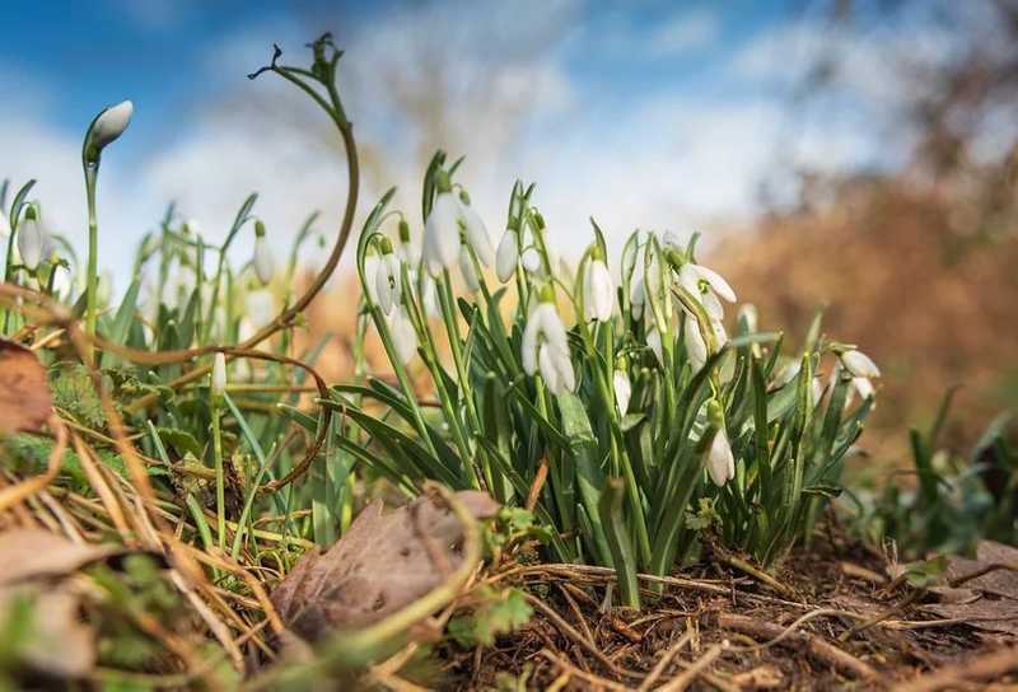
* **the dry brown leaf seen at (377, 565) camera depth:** 33.1 centimetres
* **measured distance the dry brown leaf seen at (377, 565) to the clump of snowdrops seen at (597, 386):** 8.3 centimetres
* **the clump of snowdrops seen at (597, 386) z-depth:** 36.6 centimetres
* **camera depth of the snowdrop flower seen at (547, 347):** 33.7 centimetres
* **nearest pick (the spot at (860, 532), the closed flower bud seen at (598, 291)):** the closed flower bud seen at (598, 291)
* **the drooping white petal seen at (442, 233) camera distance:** 35.1 centimetres
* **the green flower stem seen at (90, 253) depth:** 37.8 centimetres
